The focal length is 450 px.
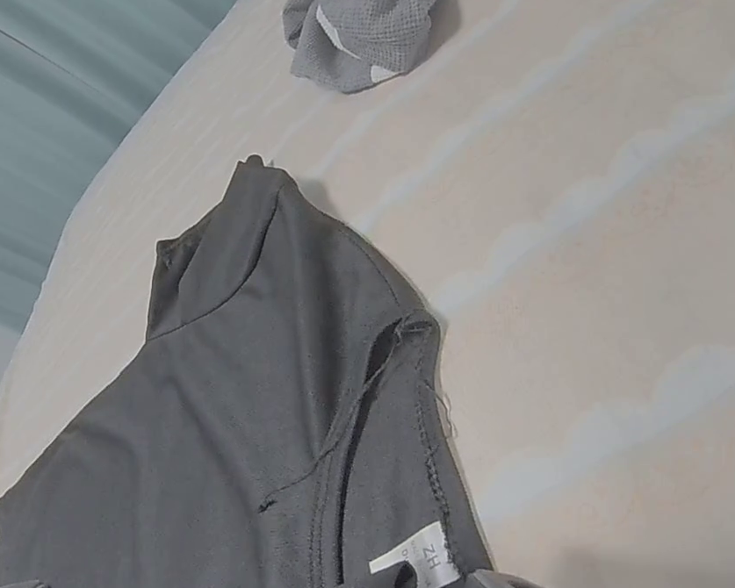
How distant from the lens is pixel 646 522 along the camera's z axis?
4.21 inches

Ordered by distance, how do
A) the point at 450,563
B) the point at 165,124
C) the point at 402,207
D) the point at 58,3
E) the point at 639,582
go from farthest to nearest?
the point at 58,3 > the point at 165,124 > the point at 402,207 > the point at 450,563 > the point at 639,582

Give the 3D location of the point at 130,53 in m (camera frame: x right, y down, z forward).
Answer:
(-0.693, -0.782, 1.228)

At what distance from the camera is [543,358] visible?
151 mm

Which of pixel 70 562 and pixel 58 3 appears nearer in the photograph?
pixel 70 562

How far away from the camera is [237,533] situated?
0.183 m

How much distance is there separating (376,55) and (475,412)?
24.0 cm

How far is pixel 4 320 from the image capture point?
1981mm

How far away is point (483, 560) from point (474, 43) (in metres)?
0.266

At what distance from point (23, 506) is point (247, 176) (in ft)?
1.418

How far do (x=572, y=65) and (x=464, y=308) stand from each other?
130 millimetres

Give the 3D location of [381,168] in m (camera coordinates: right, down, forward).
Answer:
(0.009, -0.070, 0.259)

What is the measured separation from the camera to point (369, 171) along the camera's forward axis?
0.873ft

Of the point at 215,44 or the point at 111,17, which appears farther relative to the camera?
the point at 111,17

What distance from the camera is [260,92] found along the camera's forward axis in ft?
1.527

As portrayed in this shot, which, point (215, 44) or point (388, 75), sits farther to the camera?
point (215, 44)

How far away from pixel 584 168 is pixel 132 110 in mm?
1573

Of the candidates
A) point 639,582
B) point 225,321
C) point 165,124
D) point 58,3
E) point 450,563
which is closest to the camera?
point 639,582

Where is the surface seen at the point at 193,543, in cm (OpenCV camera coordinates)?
(-8.4, 12.7, 19.7)

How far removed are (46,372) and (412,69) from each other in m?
0.638

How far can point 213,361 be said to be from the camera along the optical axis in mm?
263

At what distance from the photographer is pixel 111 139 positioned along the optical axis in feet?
4.648

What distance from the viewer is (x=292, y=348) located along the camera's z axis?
0.219 meters
